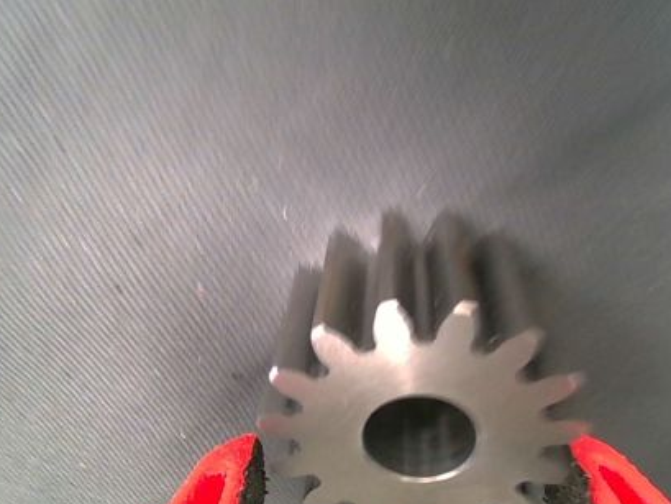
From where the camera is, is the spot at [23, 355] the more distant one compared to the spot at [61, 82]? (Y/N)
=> Y
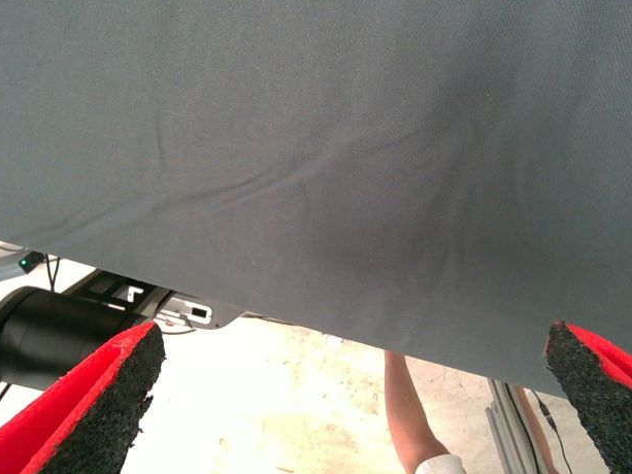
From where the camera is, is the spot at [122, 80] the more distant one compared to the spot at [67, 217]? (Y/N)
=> N
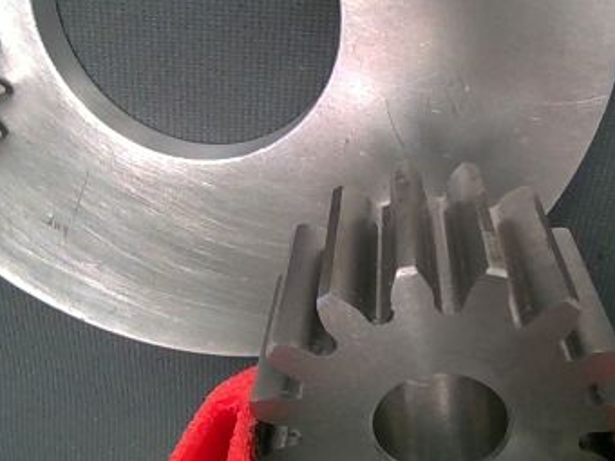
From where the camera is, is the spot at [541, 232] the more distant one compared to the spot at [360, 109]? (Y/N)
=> N
